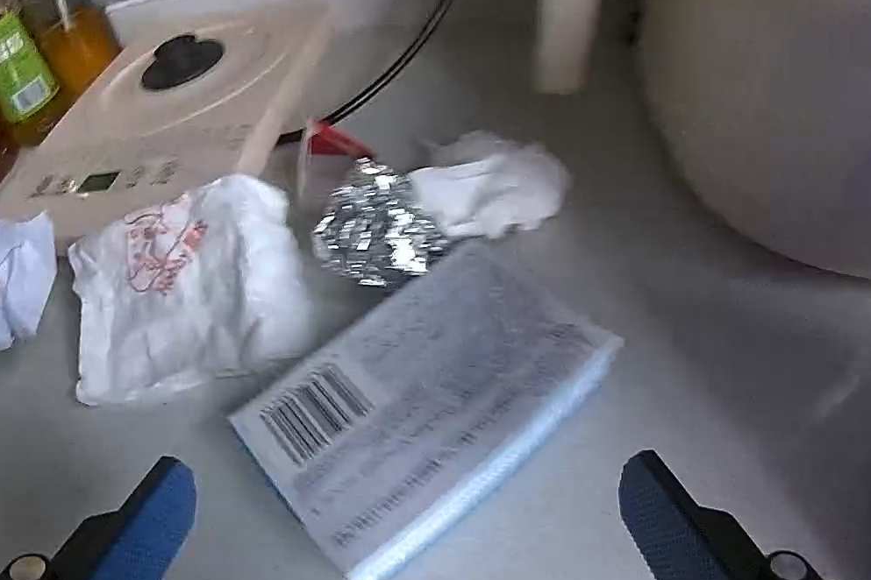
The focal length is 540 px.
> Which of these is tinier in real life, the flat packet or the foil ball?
foil ball
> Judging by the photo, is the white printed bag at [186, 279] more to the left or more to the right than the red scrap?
left
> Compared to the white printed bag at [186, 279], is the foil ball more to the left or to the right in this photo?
right
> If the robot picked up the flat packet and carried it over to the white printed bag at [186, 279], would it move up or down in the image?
up
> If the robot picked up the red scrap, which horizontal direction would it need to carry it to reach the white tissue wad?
right
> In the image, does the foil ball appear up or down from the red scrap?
down
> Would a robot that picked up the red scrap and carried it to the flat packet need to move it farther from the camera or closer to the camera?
closer
